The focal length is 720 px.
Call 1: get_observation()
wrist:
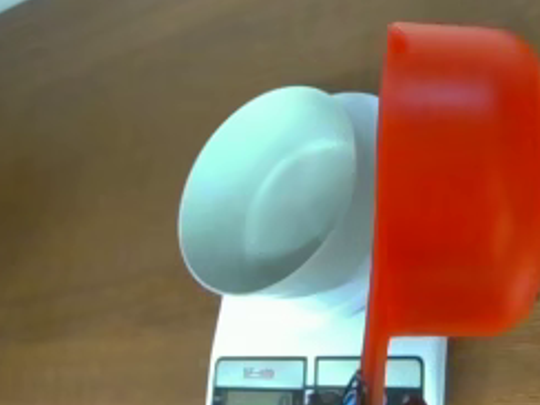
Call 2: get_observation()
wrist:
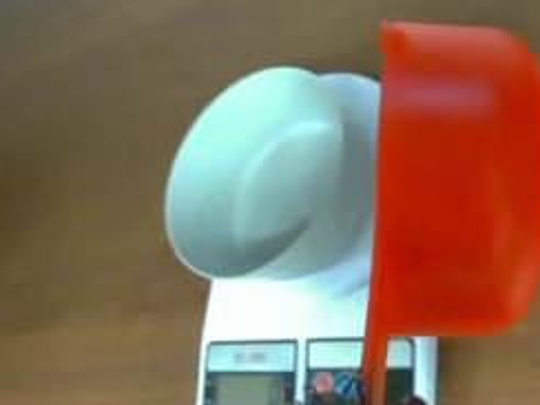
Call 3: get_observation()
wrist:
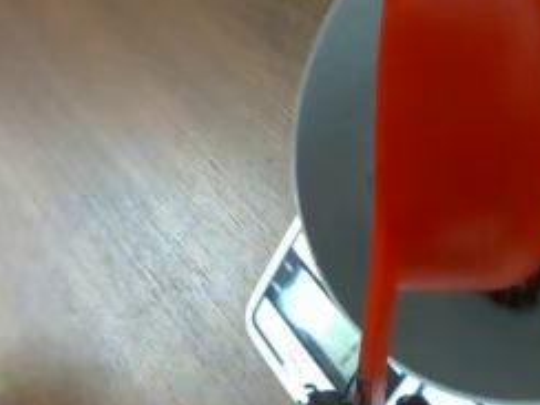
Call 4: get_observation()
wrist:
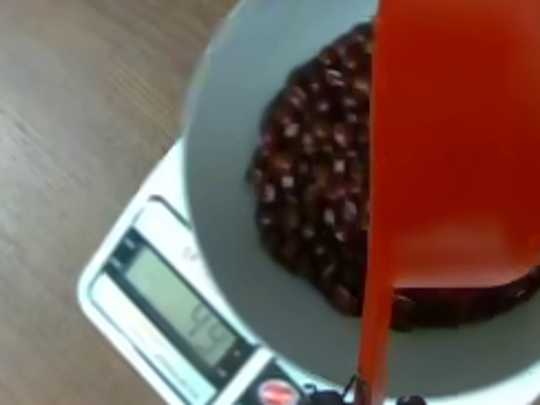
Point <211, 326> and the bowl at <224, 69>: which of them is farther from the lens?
Point <211, 326>
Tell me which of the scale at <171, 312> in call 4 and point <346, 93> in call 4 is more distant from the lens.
The scale at <171, 312> in call 4
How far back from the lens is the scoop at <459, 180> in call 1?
About 9.0 centimetres
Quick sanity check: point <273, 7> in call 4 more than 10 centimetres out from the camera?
Yes
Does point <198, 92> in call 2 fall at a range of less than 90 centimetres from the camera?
Yes
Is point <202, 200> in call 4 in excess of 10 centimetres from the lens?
Yes
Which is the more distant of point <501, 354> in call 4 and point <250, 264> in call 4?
Point <250, 264> in call 4
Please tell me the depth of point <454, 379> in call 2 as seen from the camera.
About 35.9 centimetres
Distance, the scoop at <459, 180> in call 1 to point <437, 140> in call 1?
About 0.6 centimetres
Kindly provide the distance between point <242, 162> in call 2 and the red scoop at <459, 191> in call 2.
About 35.2 centimetres
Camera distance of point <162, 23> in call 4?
About 30.0 centimetres
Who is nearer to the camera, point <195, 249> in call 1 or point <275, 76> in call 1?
Point <195, 249> in call 1
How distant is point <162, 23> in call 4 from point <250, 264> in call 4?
About 13.4 centimetres
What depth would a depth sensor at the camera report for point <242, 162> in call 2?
About 44.0 centimetres
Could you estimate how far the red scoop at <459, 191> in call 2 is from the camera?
About 9.0 centimetres
